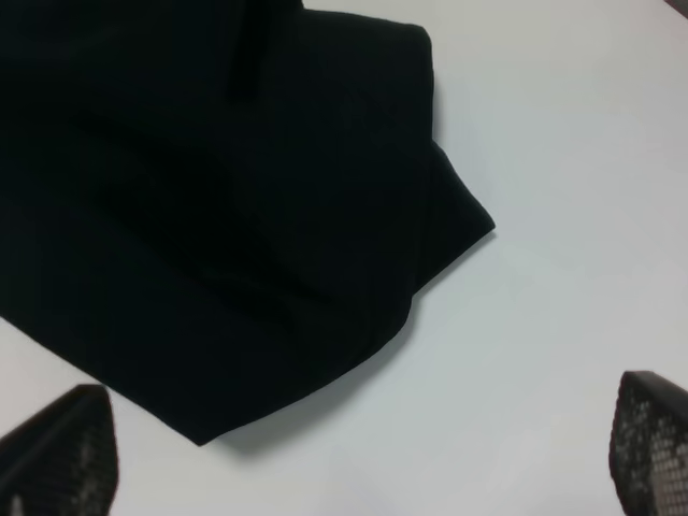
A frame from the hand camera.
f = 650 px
Need depth of the black fabric @ x=232, y=199 from the camera.
29.9 cm.

to reach the black fabric @ x=232, y=199 do the jaws go right?
Nope.

